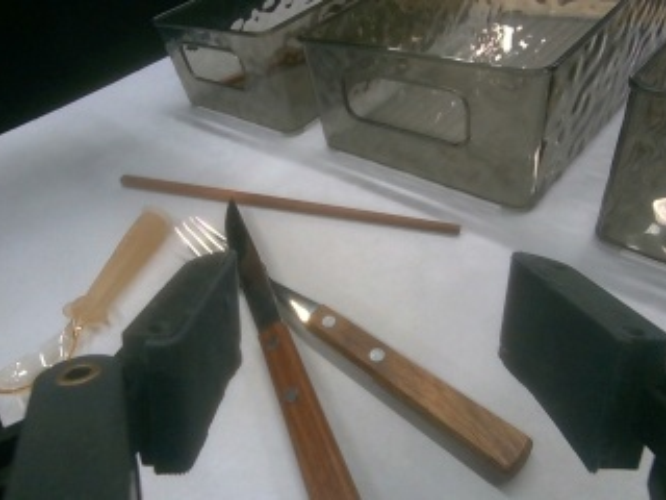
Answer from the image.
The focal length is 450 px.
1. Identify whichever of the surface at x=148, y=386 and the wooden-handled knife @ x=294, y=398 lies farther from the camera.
Of the surface at x=148, y=386 and the wooden-handled knife @ x=294, y=398, the one sitting further away is the wooden-handled knife @ x=294, y=398.
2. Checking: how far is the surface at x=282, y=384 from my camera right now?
From where the picture was taken, the surface at x=282, y=384 is about 177 millimeters away.
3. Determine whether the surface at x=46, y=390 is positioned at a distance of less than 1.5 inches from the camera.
no
